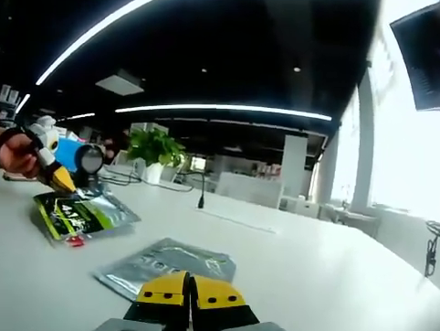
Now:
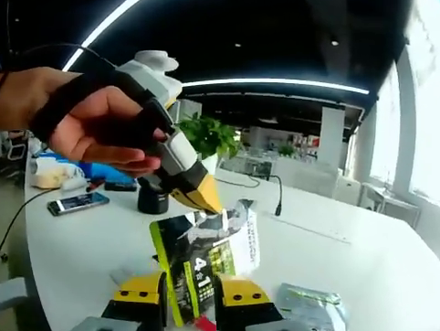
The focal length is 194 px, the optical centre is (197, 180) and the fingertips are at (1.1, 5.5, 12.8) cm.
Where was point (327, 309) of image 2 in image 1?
[207, 262]
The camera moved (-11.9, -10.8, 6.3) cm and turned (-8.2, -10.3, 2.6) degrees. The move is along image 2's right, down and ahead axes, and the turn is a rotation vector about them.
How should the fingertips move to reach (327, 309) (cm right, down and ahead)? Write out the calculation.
Match in image 1: (207, 262)
Lens distortion: too large to triangulate
Depth by eye ≈ 17.5 cm
Right of the camera ≈ 17.7 cm
Down from the camera ≈ 17.7 cm
Offset = (right, down, depth) - fingertips = (17.7, 17.7, 17.5) - (1.1, 5.5, 12.8) = (16.6, 12.2, 4.7) cm
Would closing now pinch that exact spot? no
